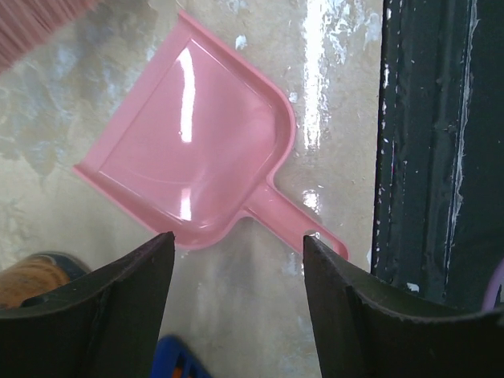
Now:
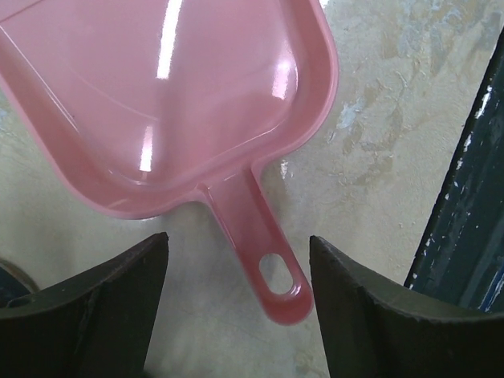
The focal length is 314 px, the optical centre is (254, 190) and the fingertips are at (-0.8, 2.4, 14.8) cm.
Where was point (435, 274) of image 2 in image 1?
[395, 218]
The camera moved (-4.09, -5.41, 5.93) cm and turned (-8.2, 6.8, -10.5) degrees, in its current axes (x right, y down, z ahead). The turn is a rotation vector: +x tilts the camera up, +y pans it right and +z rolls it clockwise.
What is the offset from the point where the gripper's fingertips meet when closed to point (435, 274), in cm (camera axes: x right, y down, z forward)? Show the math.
In image 1: (395, 218)
Lens distortion: small
Corrected for the turn = (395, 218) rotated by (8.2, -6.8, 10.5) degrees = (349, 194)
Parallax in x = 349 - 435 = -86 px
Pixels from centre = 349 - 254 = 95 px
Depth = (focal length · move right - pixels from centre · move ahead) / parallax = (314 · (-4.09) - 95 · 5.93) / (-86) = (-1284.26 - 563.35) / (-86) = -1847.61 / (-86) = 21.5 cm
Right of the camera ≈ 12.6 cm
Down from the camera ≈ 5.8 cm
Offset = (right, down, depth) - fingertips = (12.6, 5.8, 21.5) - (-0.8, 2.4, 14.8) = (13.4, 3.4, 6.7) cm
If I closed now, would that point be between the fingertips? no
